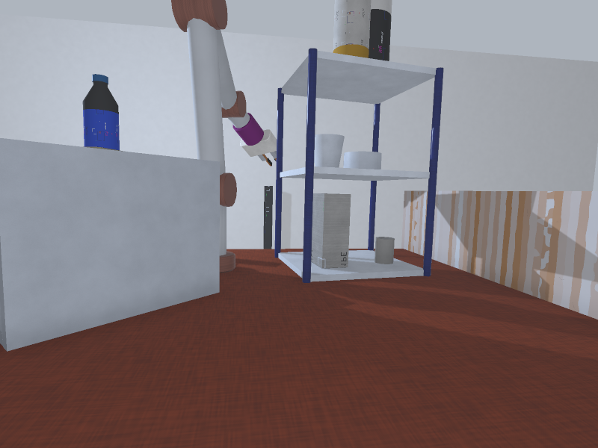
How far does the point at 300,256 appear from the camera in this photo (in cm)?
86.7

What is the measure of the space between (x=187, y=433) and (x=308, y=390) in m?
0.106

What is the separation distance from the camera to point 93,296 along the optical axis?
0.427 m

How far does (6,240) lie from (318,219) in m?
0.531

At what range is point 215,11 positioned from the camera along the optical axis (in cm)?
62.9

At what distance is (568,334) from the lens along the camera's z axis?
1.464 ft

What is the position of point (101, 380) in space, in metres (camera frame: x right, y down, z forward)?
(-0.182, 0.144, 0.313)

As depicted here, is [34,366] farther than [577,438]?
Yes

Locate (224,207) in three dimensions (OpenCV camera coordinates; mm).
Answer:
(-161, -35, 738)

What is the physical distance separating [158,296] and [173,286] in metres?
0.027

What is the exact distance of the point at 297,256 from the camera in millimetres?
866

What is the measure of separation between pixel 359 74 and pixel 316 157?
194 mm

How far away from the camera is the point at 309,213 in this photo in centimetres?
65.1

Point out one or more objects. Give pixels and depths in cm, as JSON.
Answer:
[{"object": "box", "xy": [330, 230], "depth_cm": 73.2}, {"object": "bottle", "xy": [101, 116], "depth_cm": 69.4}, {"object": "cup", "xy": [328, 150], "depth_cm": 74.5}, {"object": "cylinder", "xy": [384, 250], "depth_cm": 79.6}]

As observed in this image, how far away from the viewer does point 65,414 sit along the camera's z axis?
26.4 centimetres

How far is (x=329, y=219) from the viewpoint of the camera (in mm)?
728

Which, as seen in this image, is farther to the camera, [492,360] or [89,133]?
[89,133]

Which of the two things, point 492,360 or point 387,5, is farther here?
point 387,5
